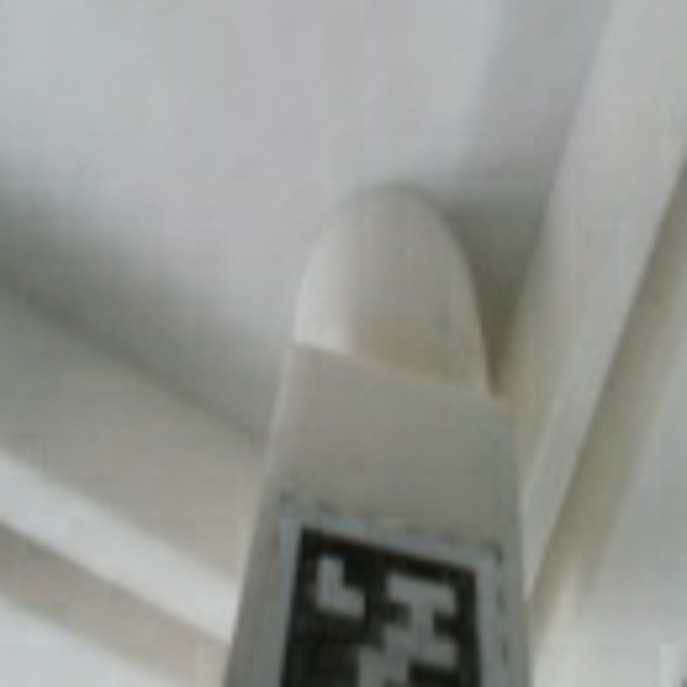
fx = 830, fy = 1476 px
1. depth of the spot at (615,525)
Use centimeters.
It's 12.7 cm away.
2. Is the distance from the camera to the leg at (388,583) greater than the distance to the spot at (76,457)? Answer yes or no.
no
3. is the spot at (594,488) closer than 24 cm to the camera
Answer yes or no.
yes
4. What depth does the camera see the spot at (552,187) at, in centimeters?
I'd say 14.4 cm.
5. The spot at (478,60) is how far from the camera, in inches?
It's roughly 5.5 in from the lens.
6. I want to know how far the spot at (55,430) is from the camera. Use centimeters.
The spot at (55,430) sits about 13.4 cm away.
